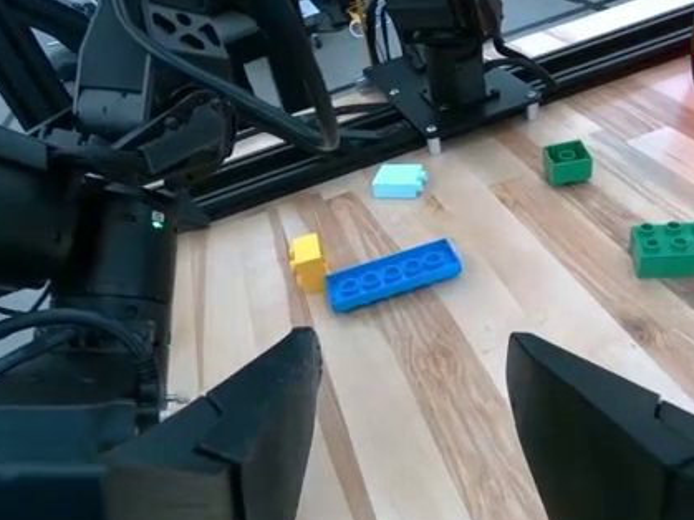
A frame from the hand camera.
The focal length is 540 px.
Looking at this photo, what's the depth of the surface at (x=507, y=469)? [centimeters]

27.5 cm.

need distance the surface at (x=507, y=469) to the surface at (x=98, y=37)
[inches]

11.5 in.

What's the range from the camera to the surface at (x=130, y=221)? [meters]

0.249 m.

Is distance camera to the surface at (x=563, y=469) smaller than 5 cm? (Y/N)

N.

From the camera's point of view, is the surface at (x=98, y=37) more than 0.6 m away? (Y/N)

N.

